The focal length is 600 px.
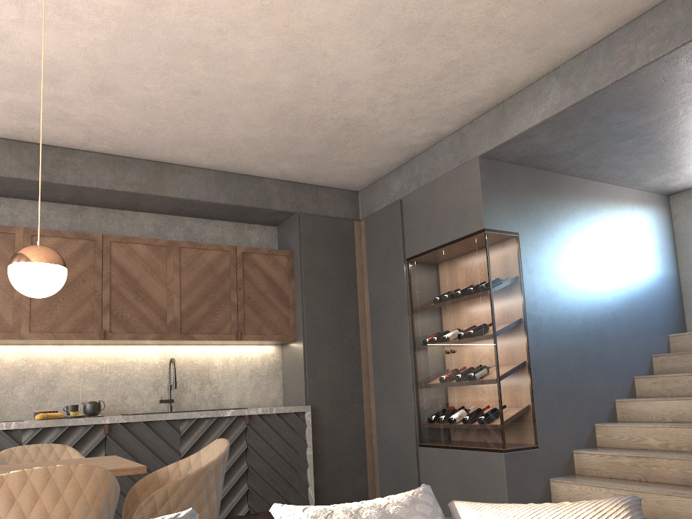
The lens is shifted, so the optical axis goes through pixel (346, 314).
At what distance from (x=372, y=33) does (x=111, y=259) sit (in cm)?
278

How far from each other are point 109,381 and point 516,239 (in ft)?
11.6

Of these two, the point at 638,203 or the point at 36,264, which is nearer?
the point at 36,264

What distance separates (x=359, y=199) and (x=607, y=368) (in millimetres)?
2790

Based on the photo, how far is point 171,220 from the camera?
5.51 m

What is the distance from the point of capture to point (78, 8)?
308 cm

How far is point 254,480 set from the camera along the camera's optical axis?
4.96 m

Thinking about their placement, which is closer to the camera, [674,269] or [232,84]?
[232,84]

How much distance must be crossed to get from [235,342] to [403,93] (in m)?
2.64

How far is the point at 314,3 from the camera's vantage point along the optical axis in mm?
3133

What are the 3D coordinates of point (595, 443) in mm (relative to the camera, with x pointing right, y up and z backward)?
(1956, -1014, -4675)

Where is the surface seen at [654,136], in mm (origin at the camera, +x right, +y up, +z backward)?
(2221, 1282, -4297)

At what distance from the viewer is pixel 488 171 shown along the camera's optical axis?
4532mm

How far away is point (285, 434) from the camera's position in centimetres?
516

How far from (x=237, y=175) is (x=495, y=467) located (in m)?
3.30

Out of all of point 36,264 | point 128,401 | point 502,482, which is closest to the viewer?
point 36,264

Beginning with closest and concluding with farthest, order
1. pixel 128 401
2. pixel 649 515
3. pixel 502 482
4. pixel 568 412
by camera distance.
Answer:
pixel 649 515
pixel 502 482
pixel 568 412
pixel 128 401

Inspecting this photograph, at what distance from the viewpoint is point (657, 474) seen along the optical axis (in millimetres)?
3956

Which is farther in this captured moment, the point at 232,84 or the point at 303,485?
the point at 303,485

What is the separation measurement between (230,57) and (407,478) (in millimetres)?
3555

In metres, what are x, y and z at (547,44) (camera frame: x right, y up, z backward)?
(1.22, 1.63, -3.61)

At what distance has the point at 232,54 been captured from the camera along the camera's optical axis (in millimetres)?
3549

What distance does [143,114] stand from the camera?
4.22m
